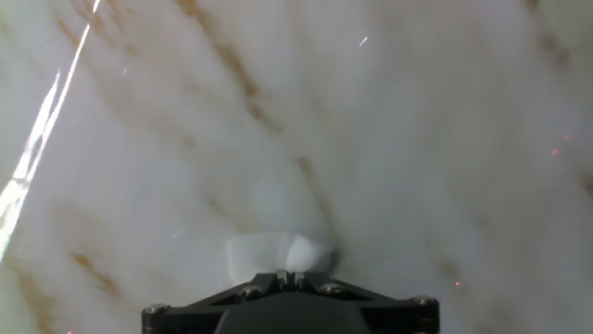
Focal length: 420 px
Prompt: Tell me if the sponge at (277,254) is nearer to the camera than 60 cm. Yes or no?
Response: yes

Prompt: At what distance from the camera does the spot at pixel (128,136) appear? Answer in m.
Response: 0.276 m from the camera.

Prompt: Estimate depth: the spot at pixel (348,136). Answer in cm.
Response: 26.8 cm or so.

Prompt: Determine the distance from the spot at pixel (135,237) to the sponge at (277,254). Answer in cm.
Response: Roughly 9.5 cm.

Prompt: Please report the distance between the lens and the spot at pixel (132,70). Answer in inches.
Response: Somewhere near 10.9 in.

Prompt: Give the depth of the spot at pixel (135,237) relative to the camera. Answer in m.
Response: It's 0.275 m away.

